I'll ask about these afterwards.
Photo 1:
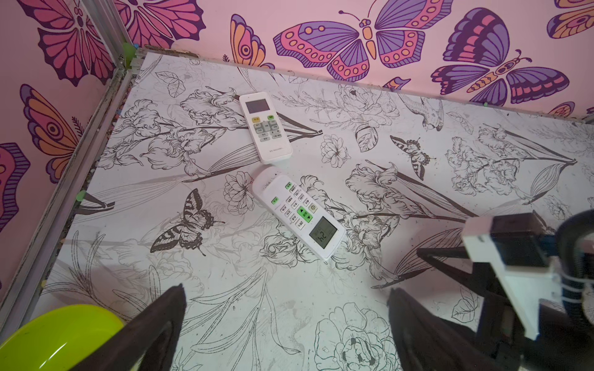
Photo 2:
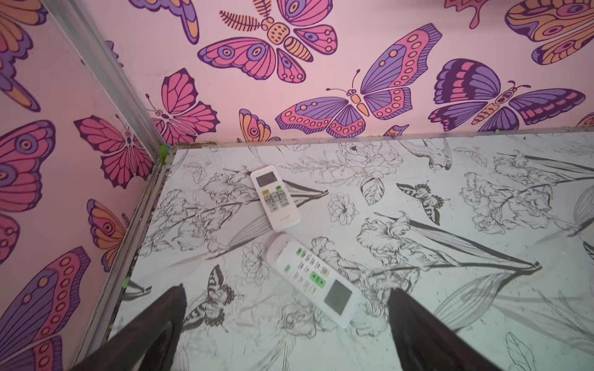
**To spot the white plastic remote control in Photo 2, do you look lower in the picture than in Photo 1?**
yes

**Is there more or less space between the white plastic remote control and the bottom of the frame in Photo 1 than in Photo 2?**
more

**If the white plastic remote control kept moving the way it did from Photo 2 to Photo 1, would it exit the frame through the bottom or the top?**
the top

